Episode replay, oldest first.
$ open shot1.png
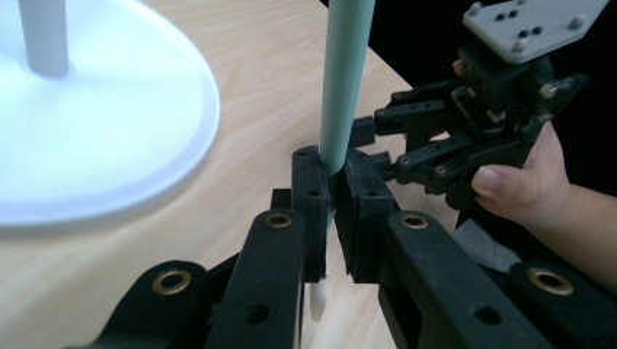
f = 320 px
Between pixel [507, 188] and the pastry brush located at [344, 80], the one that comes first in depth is the pastry brush located at [344, 80].
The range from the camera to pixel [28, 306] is 135 mm.
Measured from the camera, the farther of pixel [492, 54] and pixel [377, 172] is pixel [492, 54].
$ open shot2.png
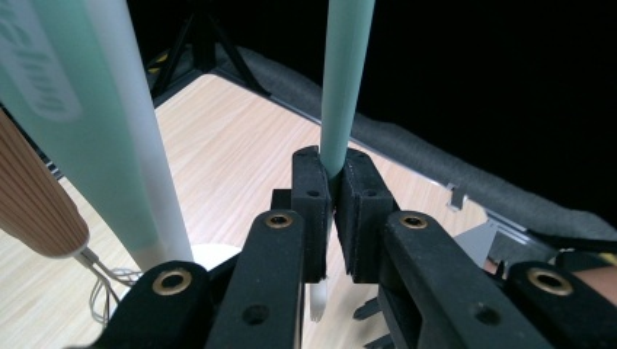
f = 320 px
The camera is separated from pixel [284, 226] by 74 mm.
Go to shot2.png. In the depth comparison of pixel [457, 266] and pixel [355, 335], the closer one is pixel [457, 266].
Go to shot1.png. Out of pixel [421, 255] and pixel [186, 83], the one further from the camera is pixel [186, 83].
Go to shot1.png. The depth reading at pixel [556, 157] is 227 mm.
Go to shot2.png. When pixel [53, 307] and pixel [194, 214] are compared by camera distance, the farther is pixel [194, 214].
